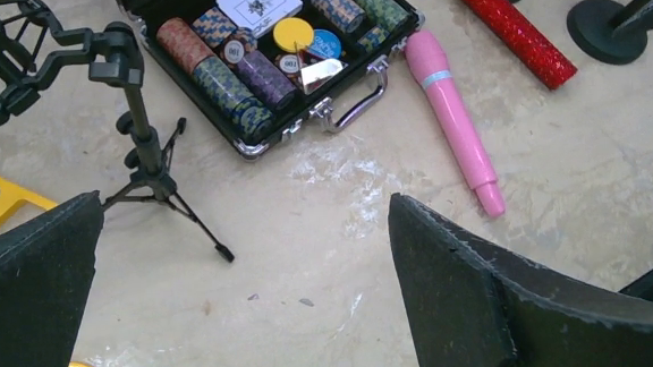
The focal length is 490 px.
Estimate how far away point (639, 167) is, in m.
0.596
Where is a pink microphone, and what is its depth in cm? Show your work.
Location: (425, 54)
Opposite edges: (416, 33), (493, 217)
Apparent size = √((493 - 416)² + (217 - 33)²) = 199 px
Actual size ≈ 23.3 cm
Depth = focal length × actual size / apparent size = 490 × 23.3 / 199 = 57.4 cm
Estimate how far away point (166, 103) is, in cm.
56.7
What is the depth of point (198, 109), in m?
0.568
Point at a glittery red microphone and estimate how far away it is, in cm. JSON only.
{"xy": [552, 68], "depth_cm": 61.1}
